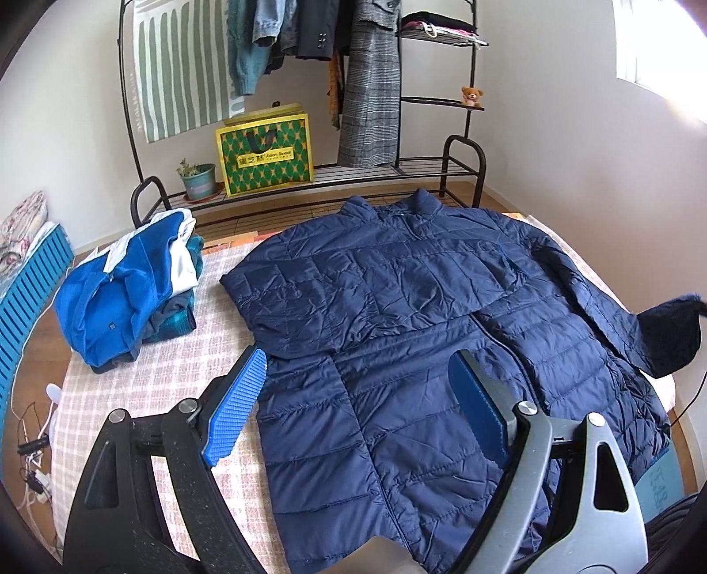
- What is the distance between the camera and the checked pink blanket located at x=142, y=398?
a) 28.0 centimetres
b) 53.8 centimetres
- a) 28.0 centimetres
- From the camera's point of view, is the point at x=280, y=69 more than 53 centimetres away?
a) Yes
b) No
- a) Yes
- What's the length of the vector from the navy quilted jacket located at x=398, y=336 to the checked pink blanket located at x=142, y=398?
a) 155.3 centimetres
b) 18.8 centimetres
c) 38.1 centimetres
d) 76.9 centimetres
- c) 38.1 centimetres
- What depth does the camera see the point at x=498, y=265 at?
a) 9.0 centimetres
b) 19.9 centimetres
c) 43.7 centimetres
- c) 43.7 centimetres
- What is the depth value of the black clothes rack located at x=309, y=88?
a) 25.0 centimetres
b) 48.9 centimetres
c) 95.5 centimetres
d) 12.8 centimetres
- c) 95.5 centimetres
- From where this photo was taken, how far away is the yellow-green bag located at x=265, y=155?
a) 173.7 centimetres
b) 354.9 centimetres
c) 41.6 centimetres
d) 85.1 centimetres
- d) 85.1 centimetres
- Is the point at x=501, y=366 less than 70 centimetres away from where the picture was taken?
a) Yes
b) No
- a) Yes
